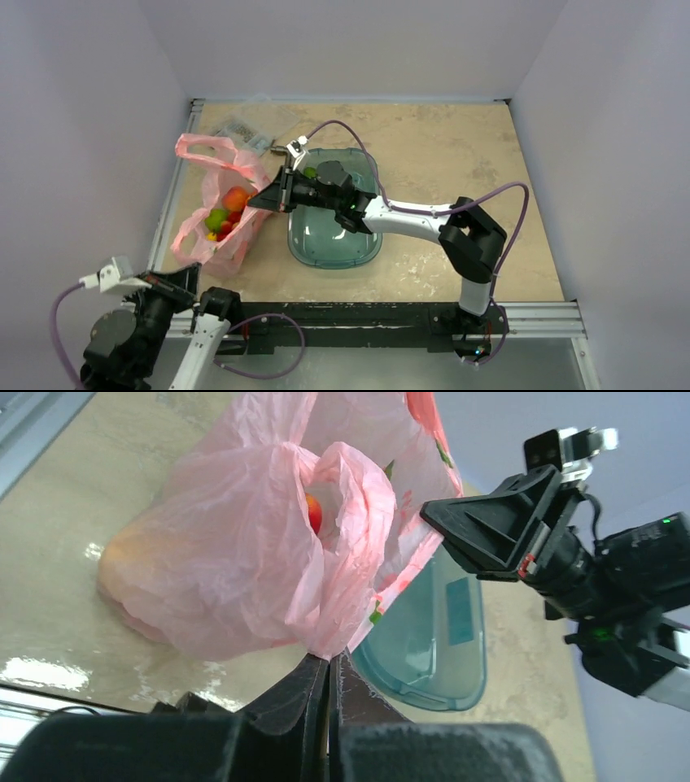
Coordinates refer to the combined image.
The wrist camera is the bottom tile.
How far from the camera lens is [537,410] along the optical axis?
2.501 ft

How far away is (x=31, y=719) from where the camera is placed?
0.945ft

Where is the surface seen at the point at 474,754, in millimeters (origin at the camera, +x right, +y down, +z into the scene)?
(11, 15, 32)

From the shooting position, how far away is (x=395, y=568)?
24.4 centimetres

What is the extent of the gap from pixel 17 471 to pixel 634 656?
0.62 m

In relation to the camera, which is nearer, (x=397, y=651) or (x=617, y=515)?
(x=397, y=651)

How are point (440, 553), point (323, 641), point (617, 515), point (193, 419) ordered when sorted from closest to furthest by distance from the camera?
point (323, 641), point (193, 419), point (440, 553), point (617, 515)

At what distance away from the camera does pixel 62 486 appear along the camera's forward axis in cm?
36.3

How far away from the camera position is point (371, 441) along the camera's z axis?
305mm

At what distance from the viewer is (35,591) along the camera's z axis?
319mm

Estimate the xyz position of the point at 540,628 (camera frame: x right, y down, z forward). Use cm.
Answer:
(47.4, 9.7, 86.5)

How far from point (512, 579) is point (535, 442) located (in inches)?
5.26

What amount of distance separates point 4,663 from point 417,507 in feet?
1.21

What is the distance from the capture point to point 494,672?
0.69 m

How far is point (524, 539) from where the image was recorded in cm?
27.2

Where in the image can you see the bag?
[228,563]

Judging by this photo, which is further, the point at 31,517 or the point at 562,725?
the point at 562,725

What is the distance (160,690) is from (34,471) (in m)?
0.26
